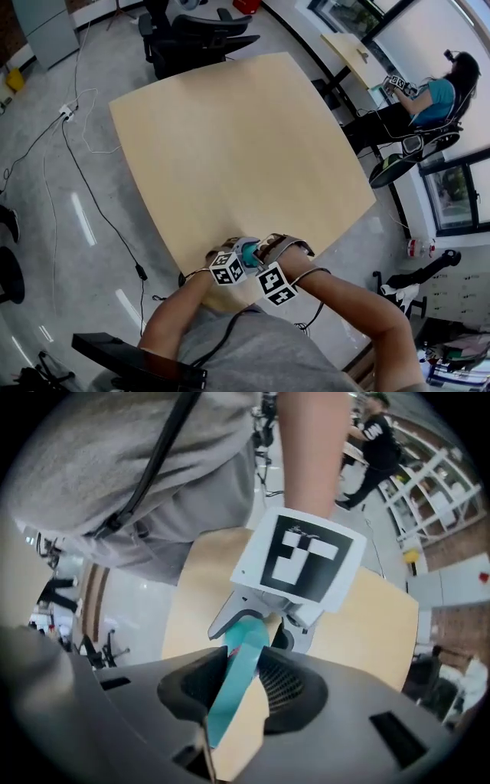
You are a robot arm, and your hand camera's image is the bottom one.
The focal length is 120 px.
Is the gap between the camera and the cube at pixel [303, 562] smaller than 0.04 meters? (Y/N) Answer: N
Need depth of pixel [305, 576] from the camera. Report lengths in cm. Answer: Roughly 8.5 centimeters.
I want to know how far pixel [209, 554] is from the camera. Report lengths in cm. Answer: It's about 32.8 centimeters away.
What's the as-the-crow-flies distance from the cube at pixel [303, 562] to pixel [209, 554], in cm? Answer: Roughly 30.0 centimeters in a straight line.
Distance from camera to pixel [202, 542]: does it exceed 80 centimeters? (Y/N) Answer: N
